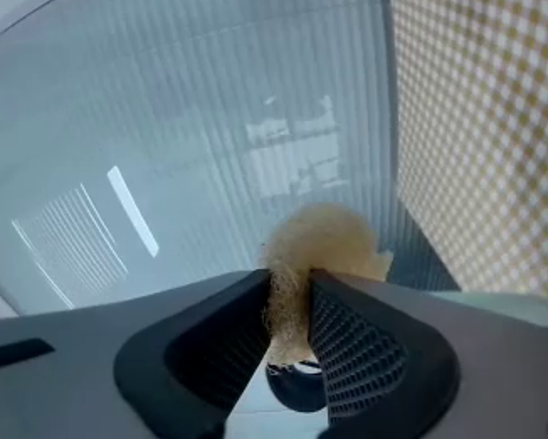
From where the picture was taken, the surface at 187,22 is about 12.7in away.
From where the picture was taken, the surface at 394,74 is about 14.9in away.
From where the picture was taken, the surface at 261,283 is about 4.2in away.
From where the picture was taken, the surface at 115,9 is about 11.6in away.
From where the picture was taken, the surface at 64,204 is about 21.6in away.
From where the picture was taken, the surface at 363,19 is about 12.7in away.
